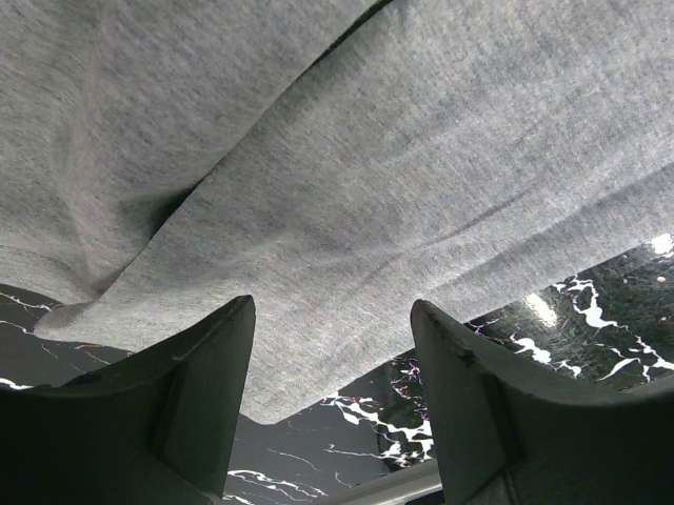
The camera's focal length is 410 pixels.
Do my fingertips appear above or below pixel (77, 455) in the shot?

Above

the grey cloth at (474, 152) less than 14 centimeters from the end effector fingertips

Yes

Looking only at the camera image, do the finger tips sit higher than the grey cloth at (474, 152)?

No

